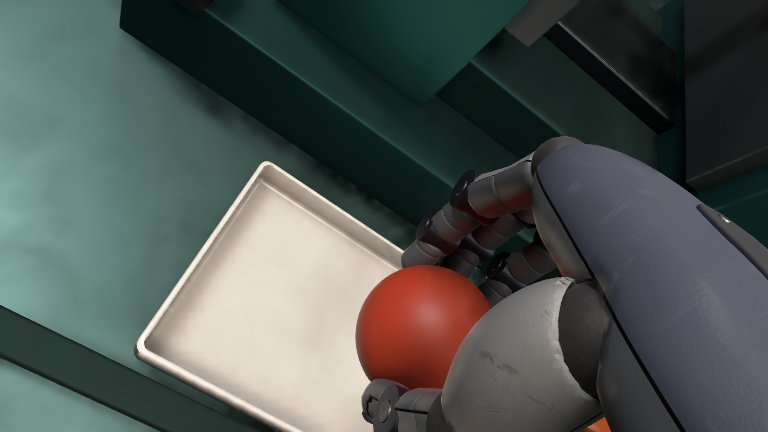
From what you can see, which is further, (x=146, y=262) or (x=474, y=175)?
(x=146, y=262)

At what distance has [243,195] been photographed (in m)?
0.286

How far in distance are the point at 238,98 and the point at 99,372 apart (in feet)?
0.592

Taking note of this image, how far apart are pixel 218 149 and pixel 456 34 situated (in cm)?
16.2

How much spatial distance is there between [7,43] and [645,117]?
0.433 m

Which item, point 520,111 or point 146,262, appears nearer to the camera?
point 146,262

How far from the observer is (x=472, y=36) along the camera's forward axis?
0.903ft

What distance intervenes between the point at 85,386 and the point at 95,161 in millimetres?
121

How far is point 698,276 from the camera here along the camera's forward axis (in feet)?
0.261

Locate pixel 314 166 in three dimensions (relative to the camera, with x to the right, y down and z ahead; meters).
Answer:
(-0.049, -0.035, 0.344)

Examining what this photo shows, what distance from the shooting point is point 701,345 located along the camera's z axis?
0.072 meters

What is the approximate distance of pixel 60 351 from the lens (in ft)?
0.729

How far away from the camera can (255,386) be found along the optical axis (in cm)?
26.8

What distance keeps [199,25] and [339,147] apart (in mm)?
109

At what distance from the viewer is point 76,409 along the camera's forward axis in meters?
0.229

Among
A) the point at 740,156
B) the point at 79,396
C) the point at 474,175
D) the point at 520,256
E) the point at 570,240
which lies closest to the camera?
the point at 570,240

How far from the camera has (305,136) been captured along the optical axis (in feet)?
1.079

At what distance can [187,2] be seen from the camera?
263mm

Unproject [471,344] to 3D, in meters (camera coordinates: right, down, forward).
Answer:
(0.019, 0.028, 0.108)

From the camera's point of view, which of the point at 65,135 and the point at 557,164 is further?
the point at 65,135

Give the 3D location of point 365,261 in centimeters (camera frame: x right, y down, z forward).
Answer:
(-1.3, 3.1, 33.3)

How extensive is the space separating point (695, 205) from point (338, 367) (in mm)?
233

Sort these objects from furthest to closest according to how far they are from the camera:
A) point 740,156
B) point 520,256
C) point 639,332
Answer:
point 740,156 > point 520,256 > point 639,332
